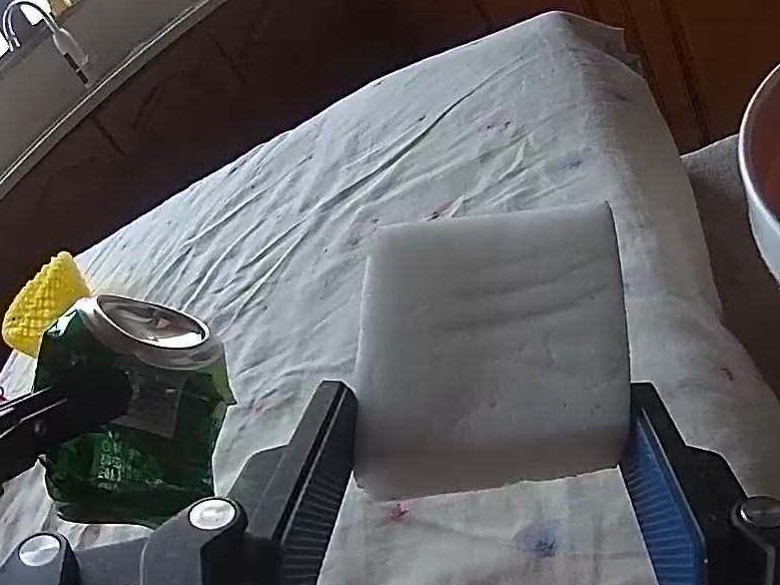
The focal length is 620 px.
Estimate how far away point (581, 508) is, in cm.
17.8
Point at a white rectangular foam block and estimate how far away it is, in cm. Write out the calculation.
Location: (494, 346)
Opposite edges: (356, 366), (627, 337)
Apparent span = √((627 − 356)² + (366 − 337)²) = 273 px
Actual span ≈ 5.4 cm
Distance = focal length × actual span ÷ apparent span = 620 × 5.4 ÷ 273 = 12.3 cm
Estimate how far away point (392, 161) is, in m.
0.41
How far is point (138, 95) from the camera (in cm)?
128.9
